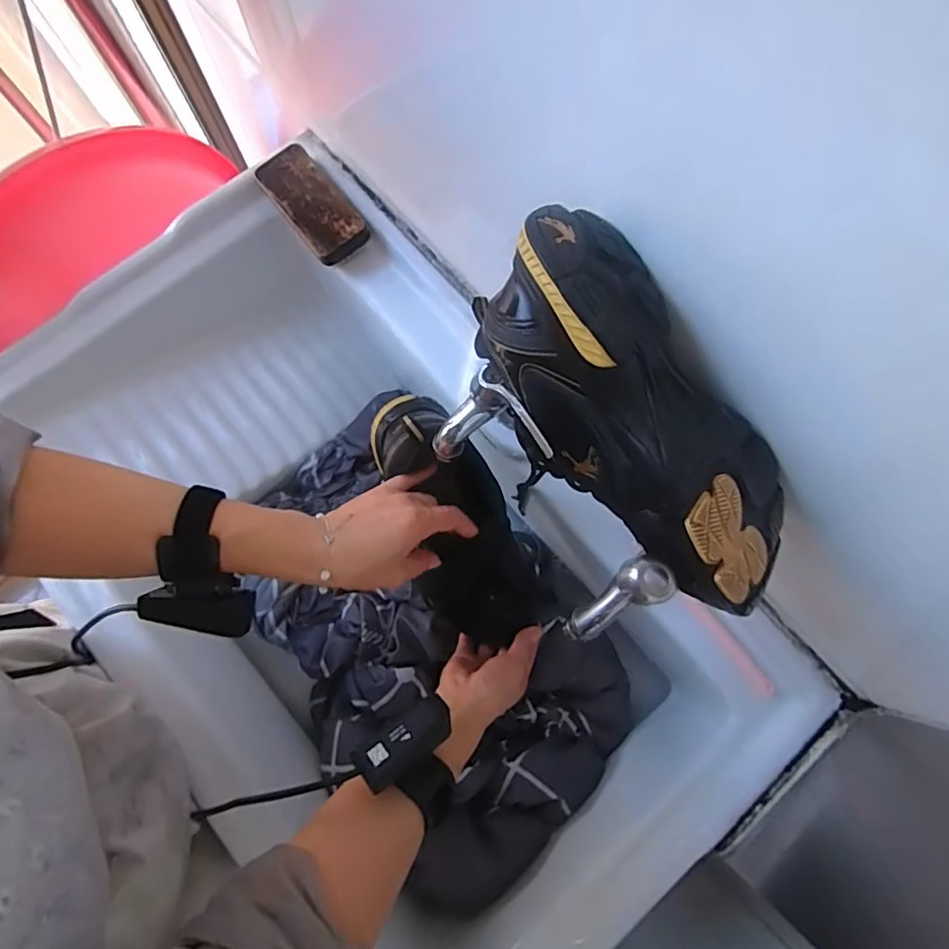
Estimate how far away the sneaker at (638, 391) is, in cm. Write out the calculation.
Edges: (515, 250), (755, 606)
Actual size parallel to the image plane ≈ 26.5 cm
Apparent size = √((755 - 515)² + (606 - 250)²) = 429 px
Focal length ≈ 540 px
Distance from the camera = focal length · actual size / apparent size = 540 · 26.5 / 429 = 33.4 cm
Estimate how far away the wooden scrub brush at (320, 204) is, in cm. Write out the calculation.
Edges: (274, 154), (353, 253)
Actual size parallel to the image plane ≈ 13.7 cm
Apparent size = √((353 - 274)² + (253 - 154)²) = 127 px
Distance from the camera = focal length · actual size / apparent size = 540 · 13.7 / 127 = 58.3 cm
